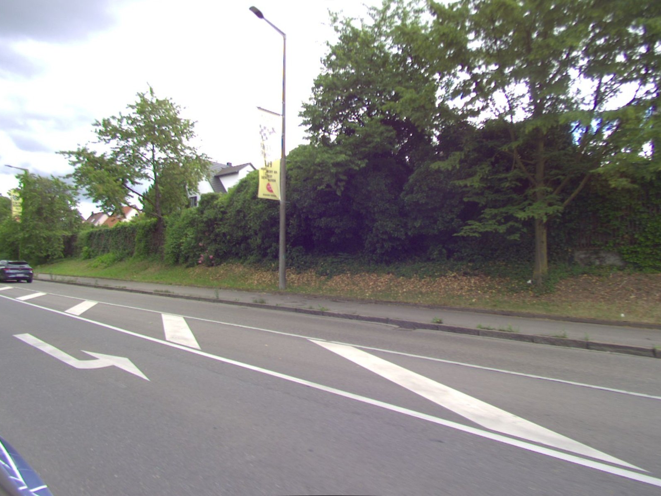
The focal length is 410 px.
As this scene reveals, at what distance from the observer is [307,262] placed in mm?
19226

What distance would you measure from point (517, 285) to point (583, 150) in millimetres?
4490

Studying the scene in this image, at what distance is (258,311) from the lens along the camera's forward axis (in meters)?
12.8

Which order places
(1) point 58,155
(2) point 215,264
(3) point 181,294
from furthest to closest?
(1) point 58,155 > (2) point 215,264 > (3) point 181,294

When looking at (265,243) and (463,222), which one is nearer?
(463,222)

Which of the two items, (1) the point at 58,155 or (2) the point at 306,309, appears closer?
(2) the point at 306,309

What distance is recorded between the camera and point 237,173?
49.3 m

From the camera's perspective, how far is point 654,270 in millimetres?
11765

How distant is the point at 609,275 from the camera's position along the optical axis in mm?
12159

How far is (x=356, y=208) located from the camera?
16.2 meters

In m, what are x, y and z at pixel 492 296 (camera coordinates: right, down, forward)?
(5.00, 1.46, 12.71)

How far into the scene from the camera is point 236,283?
2010 cm

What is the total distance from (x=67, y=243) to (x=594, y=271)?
51.3m

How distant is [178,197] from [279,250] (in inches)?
574

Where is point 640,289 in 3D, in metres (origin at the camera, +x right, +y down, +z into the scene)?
(8.37, 1.07, 11.10)

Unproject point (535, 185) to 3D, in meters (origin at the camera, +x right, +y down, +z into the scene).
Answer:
(6.48, -1.91, 13.02)

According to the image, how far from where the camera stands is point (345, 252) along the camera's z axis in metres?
19.1

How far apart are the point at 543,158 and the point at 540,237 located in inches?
112

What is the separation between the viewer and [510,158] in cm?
1342

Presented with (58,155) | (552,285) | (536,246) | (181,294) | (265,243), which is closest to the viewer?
(552,285)

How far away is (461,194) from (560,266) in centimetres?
381

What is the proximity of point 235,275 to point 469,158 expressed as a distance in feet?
42.5

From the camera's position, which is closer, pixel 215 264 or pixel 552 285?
pixel 552 285
